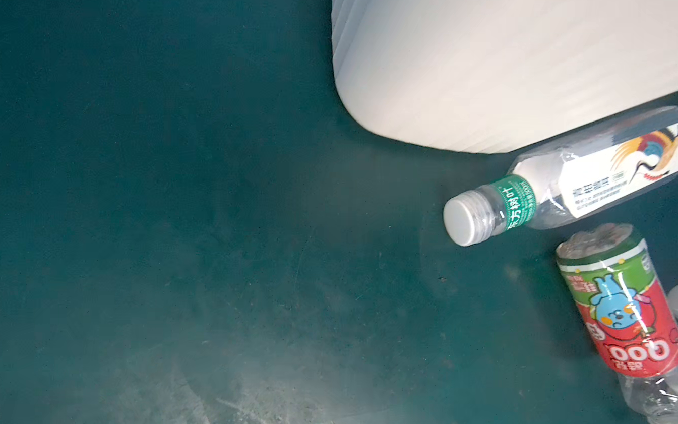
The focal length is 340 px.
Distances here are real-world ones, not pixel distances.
[INFO] d(the spot at (x=352, y=140), the spot at (x=428, y=276)): 12.5 centimetres
[INFO] foreground pick, the spot at (x=352, y=140) vs the spot at (x=206, y=365): The spot at (x=206, y=365)
[INFO] the spot at (x=177, y=171) z-depth: 24.0 centimetres
[INFO] 3D dist the spot at (x=177, y=171) to the spot at (x=167, y=262): 6.1 centimetres
[INFO] the spot at (x=242, y=287) depth: 24.3 centimetres
[INFO] direct distance the spot at (x=449, y=240)–the spot at (x=206, y=365): 22.0 centimetres
[INFO] distance camera to the spot at (x=428, y=276): 29.1 centimetres
